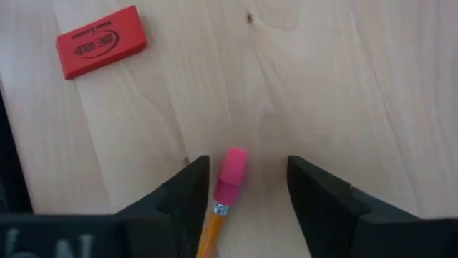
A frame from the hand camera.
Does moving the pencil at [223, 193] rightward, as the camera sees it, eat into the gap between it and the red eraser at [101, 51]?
no
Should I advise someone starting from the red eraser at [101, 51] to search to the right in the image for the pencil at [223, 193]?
yes
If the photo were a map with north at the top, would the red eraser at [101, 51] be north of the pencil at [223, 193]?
yes
